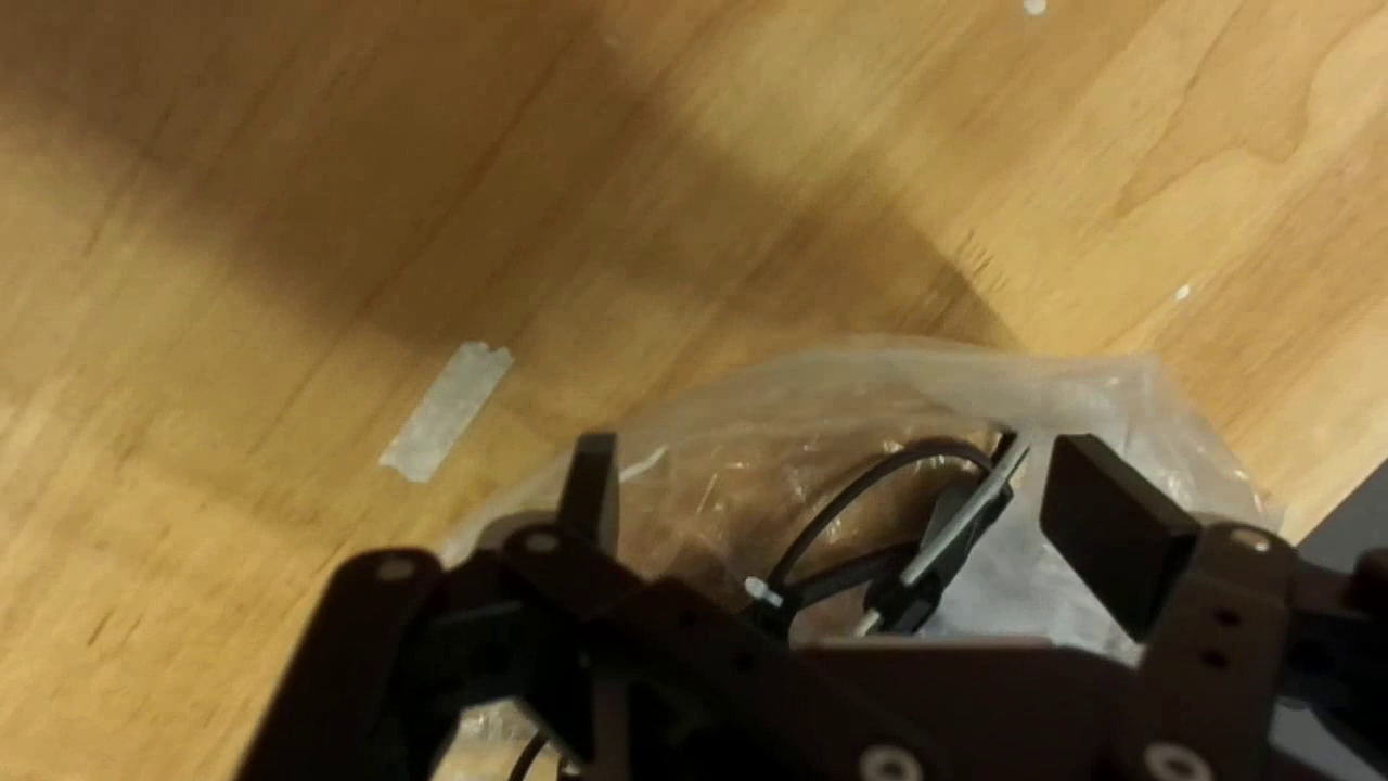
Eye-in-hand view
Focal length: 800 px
the tape strip - width (centimetres): 1.3
longest side of the tape strip (centimetres): 4.1
